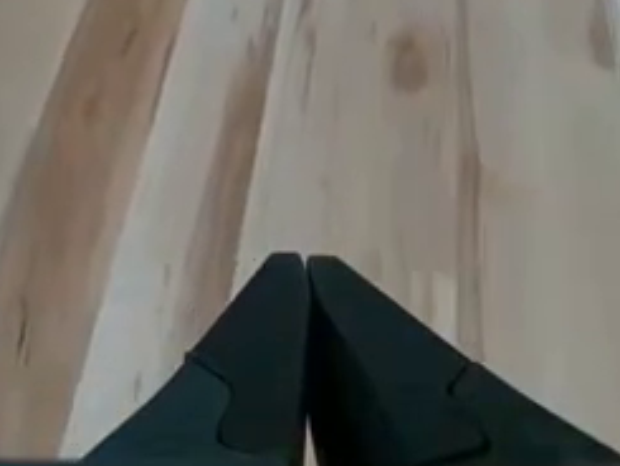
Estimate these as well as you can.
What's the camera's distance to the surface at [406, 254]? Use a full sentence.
The distance between the lens and the surface at [406, 254] is 0.341 m.
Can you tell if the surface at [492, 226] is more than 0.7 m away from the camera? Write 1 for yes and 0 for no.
0
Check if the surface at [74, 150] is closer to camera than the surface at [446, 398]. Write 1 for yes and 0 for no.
0
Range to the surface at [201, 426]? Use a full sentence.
The z-distance from the camera to the surface at [201, 426] is 0.063 m.
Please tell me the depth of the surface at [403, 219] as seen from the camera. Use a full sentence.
The camera is separated from the surface at [403, 219] by 0.349 m.
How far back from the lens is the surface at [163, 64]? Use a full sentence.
The surface at [163, 64] appears at a camera distance of 0.354 m.
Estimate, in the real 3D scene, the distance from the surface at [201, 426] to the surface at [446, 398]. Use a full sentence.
In the real scene, the surface at [201, 426] and the surface at [446, 398] are separated by 0.021 m, point to point.
